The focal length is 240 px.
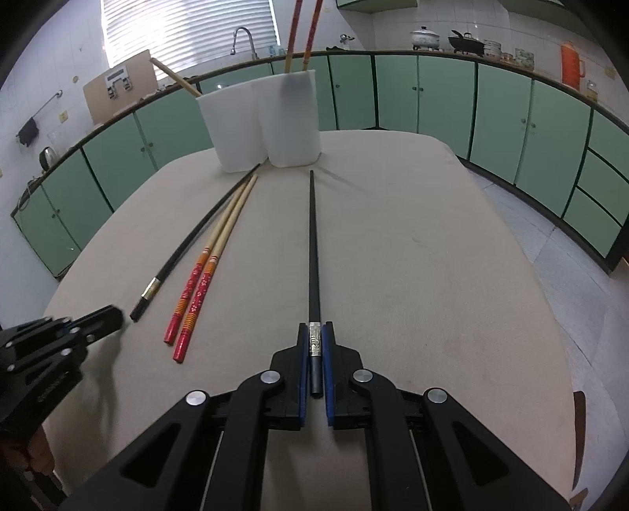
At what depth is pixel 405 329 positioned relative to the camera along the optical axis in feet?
0.400

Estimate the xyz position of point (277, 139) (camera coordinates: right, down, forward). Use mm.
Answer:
(-45, -156, 262)

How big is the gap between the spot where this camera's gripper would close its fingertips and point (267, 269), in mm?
63

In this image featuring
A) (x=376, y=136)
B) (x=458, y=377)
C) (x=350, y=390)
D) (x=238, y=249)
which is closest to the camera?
(x=350, y=390)

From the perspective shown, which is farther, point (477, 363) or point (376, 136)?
point (376, 136)

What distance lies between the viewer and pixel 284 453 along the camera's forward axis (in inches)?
3.38

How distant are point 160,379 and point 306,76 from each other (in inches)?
11.90

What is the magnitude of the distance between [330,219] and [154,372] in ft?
0.583

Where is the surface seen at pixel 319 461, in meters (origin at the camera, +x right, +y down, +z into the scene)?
(0.002, 0.086, 0.082)

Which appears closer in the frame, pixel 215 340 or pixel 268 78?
pixel 215 340

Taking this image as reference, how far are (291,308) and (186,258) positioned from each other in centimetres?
11.6

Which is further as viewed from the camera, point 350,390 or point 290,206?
point 290,206

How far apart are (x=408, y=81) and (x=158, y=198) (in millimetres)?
1822

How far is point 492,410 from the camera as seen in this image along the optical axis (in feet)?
0.259

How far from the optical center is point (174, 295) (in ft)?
0.537

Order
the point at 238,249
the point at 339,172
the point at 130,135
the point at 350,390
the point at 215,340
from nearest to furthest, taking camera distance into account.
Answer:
the point at 350,390 → the point at 215,340 → the point at 238,249 → the point at 339,172 → the point at 130,135

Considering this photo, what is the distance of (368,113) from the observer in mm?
1730

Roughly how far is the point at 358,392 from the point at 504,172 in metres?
1.596

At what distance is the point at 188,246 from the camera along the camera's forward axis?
0.205m

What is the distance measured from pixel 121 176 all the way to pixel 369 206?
1.695m

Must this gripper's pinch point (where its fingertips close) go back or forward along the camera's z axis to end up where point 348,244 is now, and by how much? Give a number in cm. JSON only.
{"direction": "forward", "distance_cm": 4.5}

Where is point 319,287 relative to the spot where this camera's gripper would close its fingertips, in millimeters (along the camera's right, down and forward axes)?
(2, -24, 21)

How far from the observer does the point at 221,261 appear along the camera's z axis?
7.15 inches

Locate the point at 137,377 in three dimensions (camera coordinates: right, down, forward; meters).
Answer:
(-0.118, 0.073, 0.117)

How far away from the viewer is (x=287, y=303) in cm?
14.6

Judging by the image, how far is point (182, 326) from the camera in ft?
0.467

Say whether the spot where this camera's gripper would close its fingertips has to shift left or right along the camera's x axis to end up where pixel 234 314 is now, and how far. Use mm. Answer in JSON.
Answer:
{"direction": "left", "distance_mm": 52}
